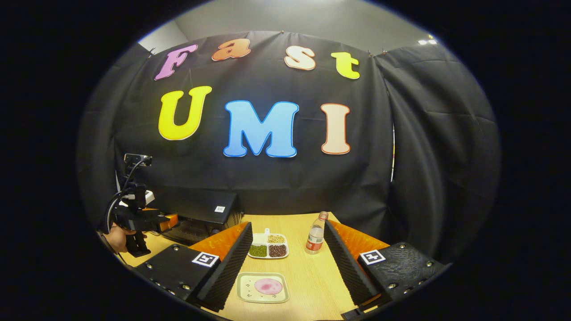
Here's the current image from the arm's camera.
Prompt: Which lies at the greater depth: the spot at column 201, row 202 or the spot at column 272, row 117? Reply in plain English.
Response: The spot at column 272, row 117 lies farther out.

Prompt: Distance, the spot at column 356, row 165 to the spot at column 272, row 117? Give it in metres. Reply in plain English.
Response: My estimate is 0.511 meters.

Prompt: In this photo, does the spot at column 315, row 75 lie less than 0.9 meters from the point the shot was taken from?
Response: yes

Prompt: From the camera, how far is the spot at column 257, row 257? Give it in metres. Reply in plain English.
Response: About 0.398 meters from the camera.

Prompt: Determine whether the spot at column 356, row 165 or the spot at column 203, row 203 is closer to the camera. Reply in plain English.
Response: The spot at column 203, row 203, by the look of it.

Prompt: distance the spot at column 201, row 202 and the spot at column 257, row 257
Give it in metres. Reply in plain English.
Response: Close to 0.307 meters.

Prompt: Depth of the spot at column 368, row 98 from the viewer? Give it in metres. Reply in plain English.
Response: About 0.648 meters.

